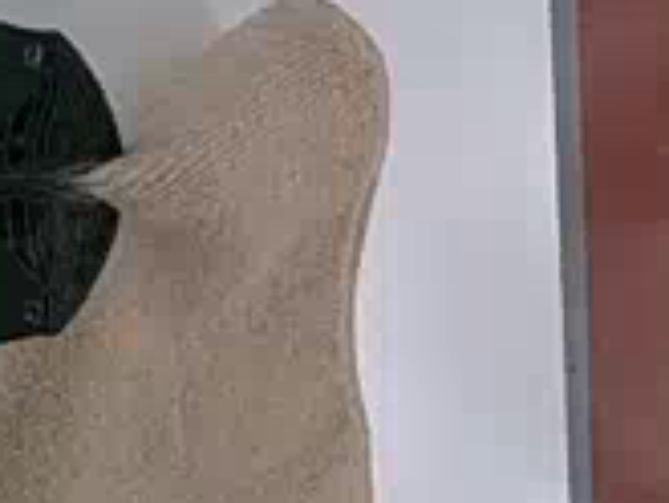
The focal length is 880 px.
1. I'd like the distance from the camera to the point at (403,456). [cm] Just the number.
40.7
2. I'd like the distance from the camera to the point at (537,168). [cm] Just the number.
45.2
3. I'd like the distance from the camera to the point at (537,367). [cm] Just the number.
48.7
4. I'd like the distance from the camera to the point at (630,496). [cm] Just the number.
315.5
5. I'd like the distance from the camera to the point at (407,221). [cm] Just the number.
37.8
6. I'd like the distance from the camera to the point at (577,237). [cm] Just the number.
254.3
